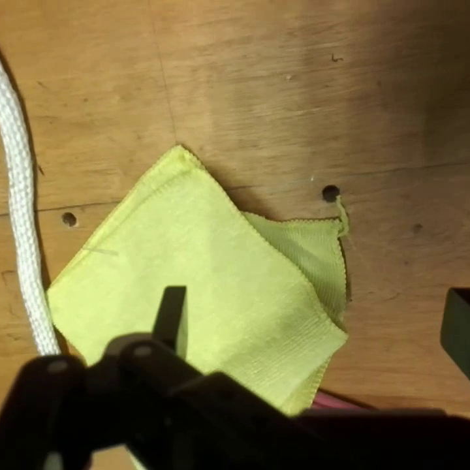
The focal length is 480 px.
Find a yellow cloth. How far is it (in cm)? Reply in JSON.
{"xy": [258, 266], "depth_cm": 25.5}
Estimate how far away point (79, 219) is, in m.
0.298
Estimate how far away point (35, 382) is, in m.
0.101
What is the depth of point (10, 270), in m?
0.324
